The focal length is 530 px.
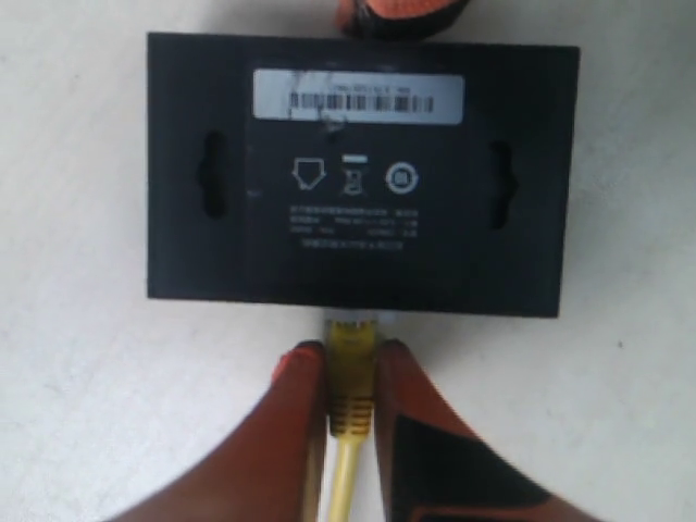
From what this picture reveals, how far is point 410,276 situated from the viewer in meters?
0.099

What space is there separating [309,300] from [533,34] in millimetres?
81

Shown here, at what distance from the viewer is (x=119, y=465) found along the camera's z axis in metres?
0.133

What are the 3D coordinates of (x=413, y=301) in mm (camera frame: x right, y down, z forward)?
(13, 12, 100)

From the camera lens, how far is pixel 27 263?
129 millimetres

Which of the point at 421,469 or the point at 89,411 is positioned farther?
the point at 89,411

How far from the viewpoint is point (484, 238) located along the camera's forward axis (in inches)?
3.88

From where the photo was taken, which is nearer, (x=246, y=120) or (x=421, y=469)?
(x=421, y=469)

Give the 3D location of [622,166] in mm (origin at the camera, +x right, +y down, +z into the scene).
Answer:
(65, -16, 127)

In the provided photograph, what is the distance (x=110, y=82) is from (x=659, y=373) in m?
0.148

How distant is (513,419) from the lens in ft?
0.432

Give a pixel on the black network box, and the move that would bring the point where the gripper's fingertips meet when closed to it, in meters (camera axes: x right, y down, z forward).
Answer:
(359,184), offset (0.001, -0.042, -0.021)

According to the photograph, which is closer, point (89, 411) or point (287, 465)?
point (287, 465)

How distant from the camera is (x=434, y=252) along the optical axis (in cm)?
9.9

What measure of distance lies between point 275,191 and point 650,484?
117mm

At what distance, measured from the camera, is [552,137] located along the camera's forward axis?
3.82 inches

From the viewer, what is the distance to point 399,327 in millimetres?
130

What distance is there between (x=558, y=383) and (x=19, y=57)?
149mm

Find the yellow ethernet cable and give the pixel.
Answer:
[352, 359]
